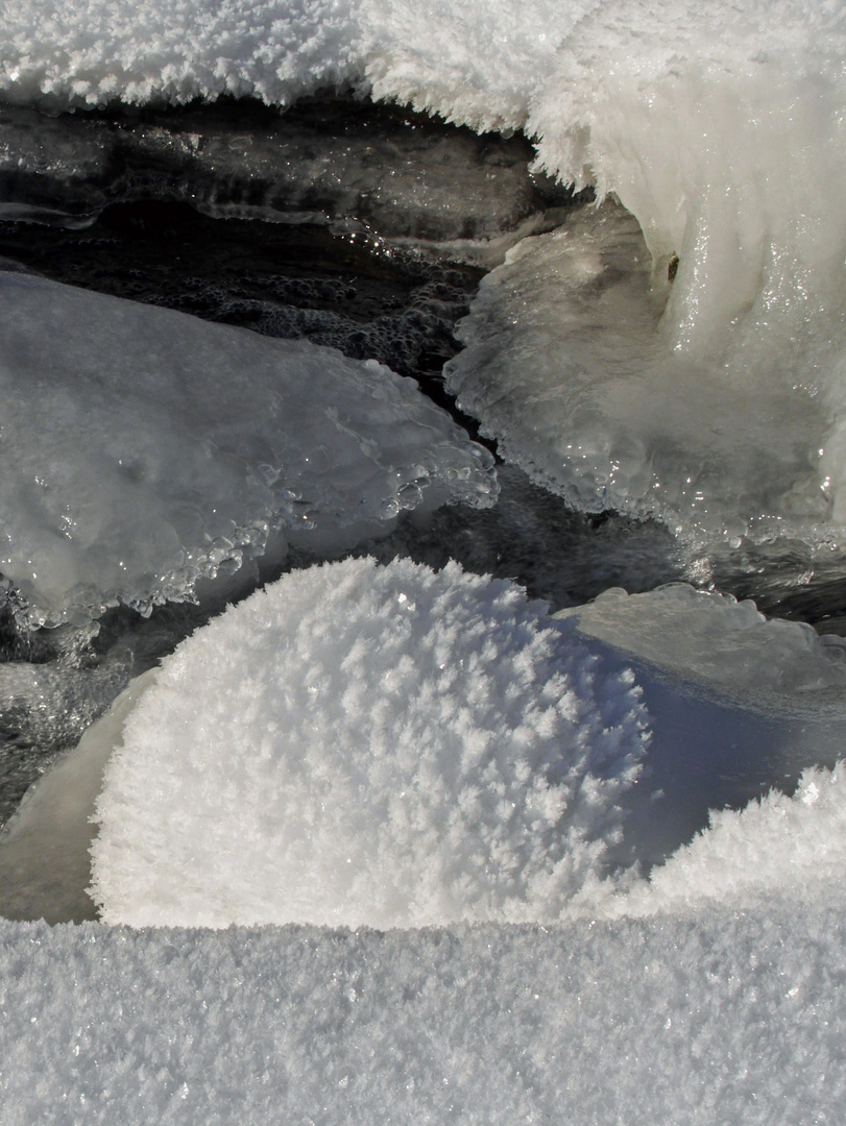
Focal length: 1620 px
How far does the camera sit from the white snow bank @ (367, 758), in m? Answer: 1.15 meters.
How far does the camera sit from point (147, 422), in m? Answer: 1.46 meters.
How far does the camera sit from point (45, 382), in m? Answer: 1.46 meters.
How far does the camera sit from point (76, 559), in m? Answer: 1.39 meters.
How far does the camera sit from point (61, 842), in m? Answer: 1.37 meters.
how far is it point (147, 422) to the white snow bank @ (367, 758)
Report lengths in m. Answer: 0.46 meters.
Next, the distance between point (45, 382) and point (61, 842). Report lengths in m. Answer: 0.41 meters.
